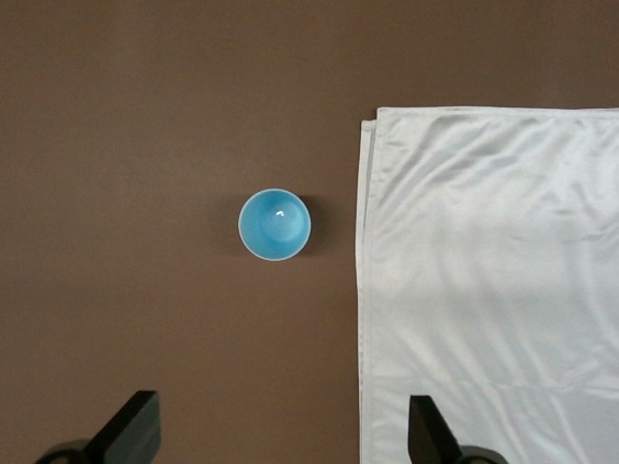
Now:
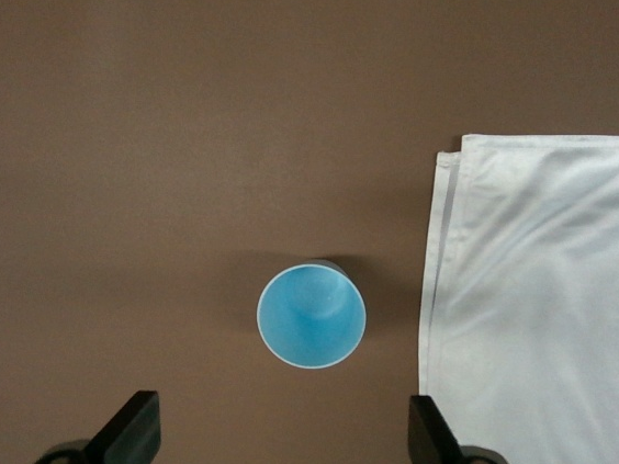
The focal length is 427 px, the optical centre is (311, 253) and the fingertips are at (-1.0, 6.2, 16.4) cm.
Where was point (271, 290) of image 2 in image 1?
[247, 208]
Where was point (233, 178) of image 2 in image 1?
[220, 143]
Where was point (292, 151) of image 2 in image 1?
[261, 123]
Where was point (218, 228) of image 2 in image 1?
[210, 178]
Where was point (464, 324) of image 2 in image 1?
[386, 241]
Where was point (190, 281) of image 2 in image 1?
[190, 216]
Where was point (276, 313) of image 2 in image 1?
[252, 229]
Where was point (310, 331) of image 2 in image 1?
[275, 245]
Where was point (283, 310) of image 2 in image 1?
[257, 230]
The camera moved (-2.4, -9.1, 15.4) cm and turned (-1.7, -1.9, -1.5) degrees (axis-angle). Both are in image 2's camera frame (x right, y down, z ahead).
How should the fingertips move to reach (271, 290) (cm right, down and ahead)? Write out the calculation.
Same point in image 1: (247, 208)
Lens distortion: small
With the camera's turn undone = (247, 208) rotated by (1.7, 1.9, 1.5) degrees = (263, 194)
Disparity in y = 194 - 290 = -96 px
Pixels from centre = 194 - 253 = -59 px
Depth = (focal length * move down - pixels from centre * move ahead) / disparity = (427 * (-9.1) - (-59) * 15.4) / (-96) = (-3885.7 - (-908.6)) / (-96) = -2977.1 / (-96) = 31.0 cm
Right of the camera = (x - centre x) * depth / focal length = (271 - 311) * 31.0 / 427 = -2.9 cm
Down from the camera = (y - centre y) * depth / focal length = (290 - 253) * 31.0 / 427 = 2.7 cm
From the fingertips = (right, down, depth) - fingertips = (-2.9, 2.7, 31.0) - (-1.0, 6.2, 16.4) = (-1.9, -3.5, 14.6) cm
Between the fingers? no
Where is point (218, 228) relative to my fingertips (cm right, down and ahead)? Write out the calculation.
Same point in image 1: (210, 178)
Lens distortion: small
With the camera's turn undone = (210, 178) rotated by (1.7, 1.9, 1.5) degrees = (226, 163)
Disparity in y = 163 - 228 = -65 px
Pixels from centre = 163 - 253 = -90 px
Depth = (focal length * move down - pixels from centre * move ahead) / disparity = (427 * (-9.1) - (-90) * 15.4) / (-65) = (-3885.7 - (-1386)) / (-65) = -2499.7 / (-65) = 38.5 cm
Right of the camera = (x - centre x) * depth / focal length = (218 - 311) * 38.5 / 427 = -8.4 cm
Down from the camera = (y - centre y) * depth / focal length = (228 - 253) * 38.5 / 427 = -2.3 cm
From the fingertips = (right, down, depth) - fingertips = (-8.4, -2.3, 38.5) - (-1.0, 6.2, 16.4) = (-7.4, -8.5, 22.1) cm
Between the fingers? no
